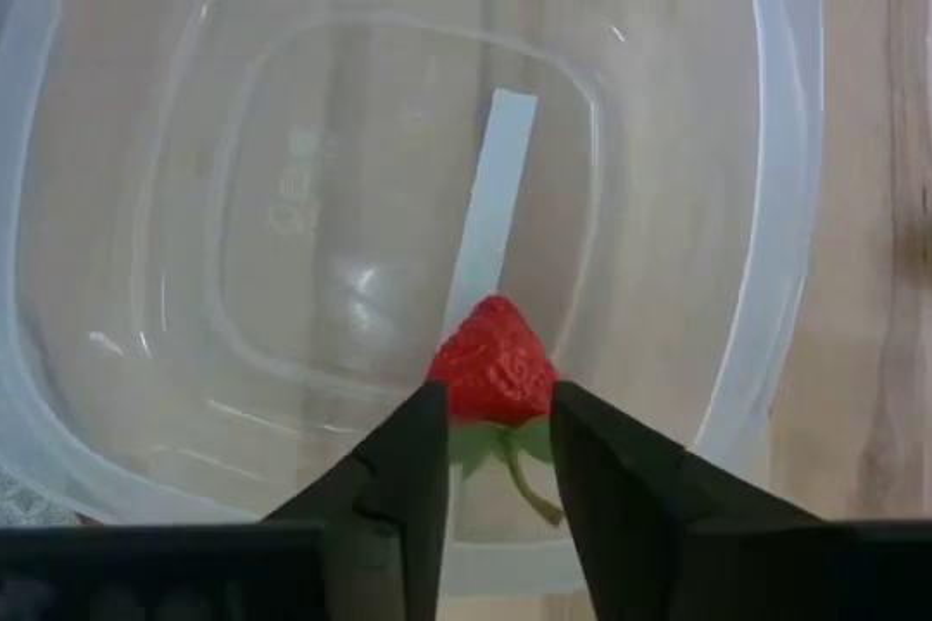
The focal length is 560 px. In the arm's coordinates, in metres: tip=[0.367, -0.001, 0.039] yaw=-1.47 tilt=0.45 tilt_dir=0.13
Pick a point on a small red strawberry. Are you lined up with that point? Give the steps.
Small red strawberry: pixel (494, 370)
Going straight down, the gripper lands at: (509, 401)
Offset right in the picture ≈ -0.003 m
Offset up in the picture ≈ 0.006 m
Picture right, in the arm's axes = (cos(yaw), sin(yaw)) = (cos(-1.47), sin(-1.47)) = (0.101, -0.995)
Picture up, in the arm's axes = (-sin(yaw), cos(yaw)) = (0.995, 0.101)
Move = offset right × picture right + offset up × picture up = -0.003 × (0.101, -0.995) + 0.006 × (0.995, 0.101) = (0.006, 0.004) m
Goal = tip + move = (0.367, -0.001) + (0.006, 0.004) = (0.373, 0.003) m
Distance to move = √(0.006² + 0.004²) = 0.007 m
Lined up (within 0.02 m)? 0.007 < 0.02, so yes
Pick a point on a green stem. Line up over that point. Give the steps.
Green stem: pixel (544, 508)
Going straight down, the gripper lands at: (509, 401)
Offset right in the picture ≈ 0.012 m
Offset up in the picture ≈ -0.030 m
Picture right, in the arm's axes = (cos(yaw), sin(yaw)) = (cos(-1.47), sin(-1.47)) = (0.101, -0.995)
Picture up, in the arm's axes = (-sin(yaw), cos(yaw)) = (0.995, 0.101)
Move = offset right × picture right + offset up × picture up = 0.012 × (0.101, -0.995) + (-0.030) × (0.995, 0.101) = (-0.029, -0.015) m
Goal = tip + move = (0.367, -0.001) + (-0.029, -0.015) = (0.338, -0.016) m
Distance to move = √((-0.029)² + (-0.015)²) = 0.033 m
Lined up to begin with (within 0.02 m)? 0.033 ≥ 0.02, so no
